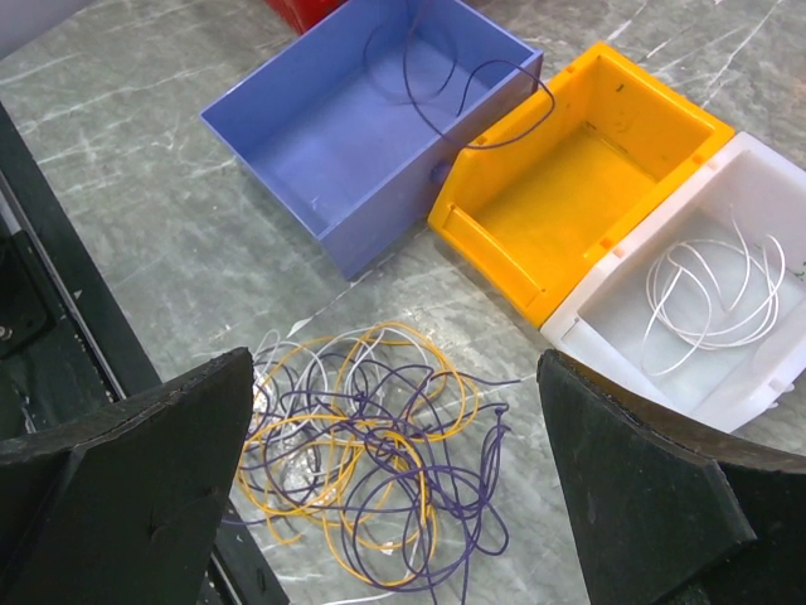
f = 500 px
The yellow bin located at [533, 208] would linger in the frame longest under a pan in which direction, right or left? right
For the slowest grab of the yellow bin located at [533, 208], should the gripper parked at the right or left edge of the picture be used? left
